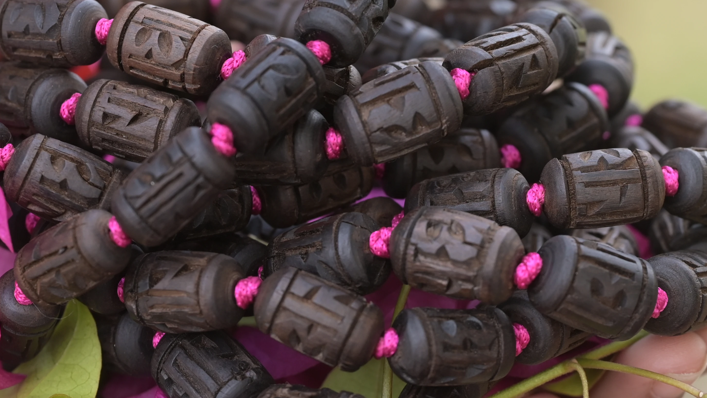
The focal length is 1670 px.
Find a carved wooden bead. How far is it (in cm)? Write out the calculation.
Pixel: (594, 287)
Endpoints: (540, 269), (654, 306)
Apparent size = √((654 - 540)² + (306 - 269)²) = 120 px
Real size ≈ 2.0 cm
Distance from the camera = focal length · real size / apparent size = 1670 · 2.0 / 120 = 27.8 cm
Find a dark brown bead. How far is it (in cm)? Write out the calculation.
Pixel: (456, 255)
Endpoints: (391, 240), (514, 266)
Apparent size = √((514 - 391)² + (266 - 240)²) = 126 px
Real size ≈ 2.1 cm
Distance from the camera = focal length · real size / apparent size = 1670 · 2.1 / 126 = 27.8 cm
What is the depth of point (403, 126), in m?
0.29
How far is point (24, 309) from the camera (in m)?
0.29
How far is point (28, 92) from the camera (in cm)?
30.9
